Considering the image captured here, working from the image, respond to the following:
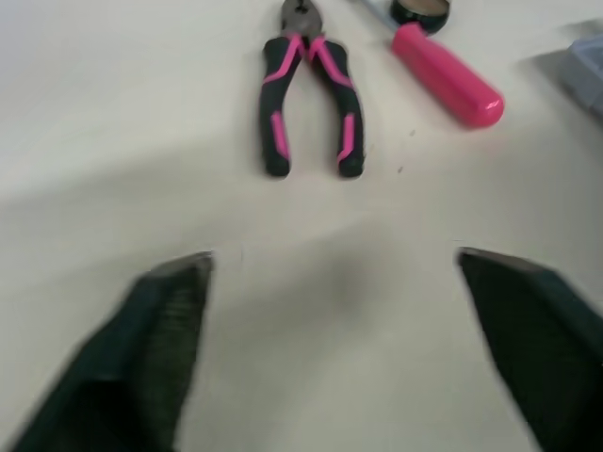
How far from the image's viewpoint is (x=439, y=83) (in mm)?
197

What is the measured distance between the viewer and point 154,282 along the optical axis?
72 millimetres

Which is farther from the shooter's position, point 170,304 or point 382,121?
point 382,121

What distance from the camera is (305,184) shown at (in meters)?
0.158

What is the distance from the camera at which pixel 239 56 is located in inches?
7.37

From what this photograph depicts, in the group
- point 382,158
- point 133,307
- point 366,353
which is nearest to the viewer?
point 133,307

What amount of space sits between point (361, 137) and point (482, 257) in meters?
0.092

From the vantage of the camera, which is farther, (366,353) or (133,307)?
(366,353)

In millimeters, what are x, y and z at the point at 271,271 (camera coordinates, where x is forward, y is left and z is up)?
(135, 12, -17)

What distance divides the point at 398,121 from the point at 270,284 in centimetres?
10.7

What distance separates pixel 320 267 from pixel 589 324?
89 mm

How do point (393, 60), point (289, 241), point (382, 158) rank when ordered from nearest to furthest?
point (289, 241)
point (382, 158)
point (393, 60)

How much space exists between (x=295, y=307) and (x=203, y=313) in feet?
0.151

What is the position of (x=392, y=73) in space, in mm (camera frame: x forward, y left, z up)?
(201, -47, 82)

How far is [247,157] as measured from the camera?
15.9 centimetres

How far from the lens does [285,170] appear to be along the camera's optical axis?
157 mm

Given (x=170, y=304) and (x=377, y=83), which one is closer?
(x=170, y=304)

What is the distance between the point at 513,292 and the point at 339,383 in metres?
0.063

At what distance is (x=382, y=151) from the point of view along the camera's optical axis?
0.174 meters

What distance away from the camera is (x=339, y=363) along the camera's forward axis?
0.395 ft

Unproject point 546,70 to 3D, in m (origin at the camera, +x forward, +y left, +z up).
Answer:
(0.222, -0.145, 0.093)

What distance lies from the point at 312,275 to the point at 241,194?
0.144ft

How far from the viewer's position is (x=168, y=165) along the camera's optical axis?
0.497ft
